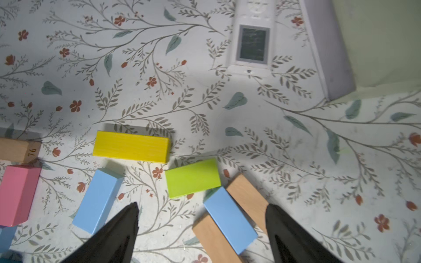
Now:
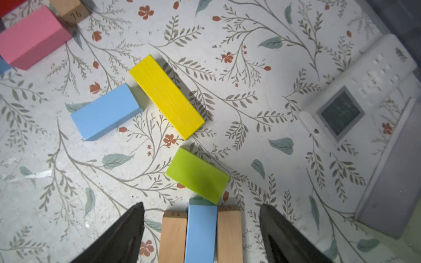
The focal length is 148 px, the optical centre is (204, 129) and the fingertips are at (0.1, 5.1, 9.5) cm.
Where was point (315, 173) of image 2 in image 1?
[274, 97]
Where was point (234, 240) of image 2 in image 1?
[254, 198]
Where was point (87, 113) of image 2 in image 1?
[86, 208]
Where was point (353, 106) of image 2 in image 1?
[257, 31]
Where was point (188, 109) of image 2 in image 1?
[152, 141]
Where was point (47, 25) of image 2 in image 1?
[18, 176]
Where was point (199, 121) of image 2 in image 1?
[165, 142]
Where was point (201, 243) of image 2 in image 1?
[232, 220]
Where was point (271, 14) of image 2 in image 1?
[157, 26]
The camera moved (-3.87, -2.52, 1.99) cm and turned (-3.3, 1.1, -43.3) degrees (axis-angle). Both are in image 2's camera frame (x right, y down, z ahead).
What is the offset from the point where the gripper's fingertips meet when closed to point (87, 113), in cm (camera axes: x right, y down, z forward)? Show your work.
Match in image 1: (86, 208)
Lens distortion: small, but non-square pixels can throw off triangulation
Estimated depth: about 14.5 cm
Right of the camera: about -11.5 cm
Down from the camera: about -1.4 cm
Offset = (right, down, depth) - fingertips = (-11.5, -1.4, 14.5) - (0.1, 5.1, 9.5) = (-11.6, -6.5, 5.0) cm
Between the fingers? no
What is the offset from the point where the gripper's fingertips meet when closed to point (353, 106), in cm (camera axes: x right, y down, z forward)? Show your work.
Match in image 1: (257, 31)
Lens distortion: small, but non-square pixels can throw off triangulation
Estimated depth: about 16.8 cm
Right of the camera: about 17.0 cm
Down from the camera: about -2.4 cm
Offset = (right, down, depth) - fingertips = (17.0, -2.4, 16.8) - (0.1, 5.1, 9.5) = (16.9, -7.5, 7.3) cm
Between the fingers? no
